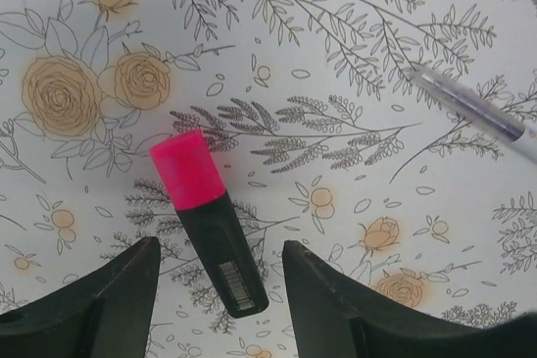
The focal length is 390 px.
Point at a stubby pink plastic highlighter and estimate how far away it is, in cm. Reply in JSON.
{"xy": [182, 158], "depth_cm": 17.5}
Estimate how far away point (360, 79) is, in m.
0.172
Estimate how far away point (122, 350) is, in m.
0.099
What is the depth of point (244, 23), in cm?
16.6
